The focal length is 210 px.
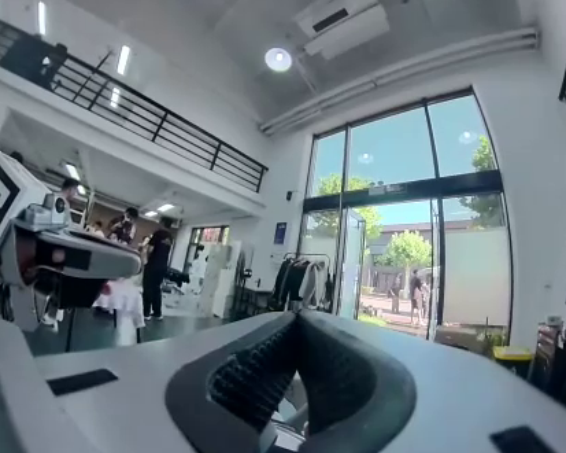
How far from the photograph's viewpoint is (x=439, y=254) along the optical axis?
2726 mm

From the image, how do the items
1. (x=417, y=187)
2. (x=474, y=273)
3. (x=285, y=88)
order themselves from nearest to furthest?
(x=474, y=273) < (x=417, y=187) < (x=285, y=88)

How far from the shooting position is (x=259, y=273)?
4.974m

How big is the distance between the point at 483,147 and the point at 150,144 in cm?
606.2

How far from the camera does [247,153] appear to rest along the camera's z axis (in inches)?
217.89

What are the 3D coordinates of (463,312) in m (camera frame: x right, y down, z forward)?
(2.516, 1.272, 2.237)

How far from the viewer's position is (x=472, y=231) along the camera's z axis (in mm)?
2427

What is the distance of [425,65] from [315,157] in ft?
10.885

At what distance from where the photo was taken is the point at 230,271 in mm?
5112

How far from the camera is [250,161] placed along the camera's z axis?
219.88 inches

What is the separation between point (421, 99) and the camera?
3379 mm

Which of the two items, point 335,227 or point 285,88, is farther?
point 285,88

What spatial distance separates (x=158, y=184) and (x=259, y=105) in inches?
144.15

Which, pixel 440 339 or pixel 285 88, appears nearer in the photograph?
pixel 440 339

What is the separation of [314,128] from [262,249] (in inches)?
135.25

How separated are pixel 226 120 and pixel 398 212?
4.757 meters

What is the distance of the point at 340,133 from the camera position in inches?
190.19

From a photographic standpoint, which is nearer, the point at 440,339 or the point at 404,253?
the point at 440,339

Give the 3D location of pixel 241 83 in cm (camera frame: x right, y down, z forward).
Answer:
(-123.5, -404.6, 511.5)

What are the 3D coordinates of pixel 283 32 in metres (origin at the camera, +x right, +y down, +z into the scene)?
(-0.085, -4.582, 3.768)

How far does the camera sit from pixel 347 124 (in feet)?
15.292

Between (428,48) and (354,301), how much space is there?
551.7 centimetres

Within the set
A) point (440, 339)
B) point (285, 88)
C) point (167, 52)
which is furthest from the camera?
point (285, 88)
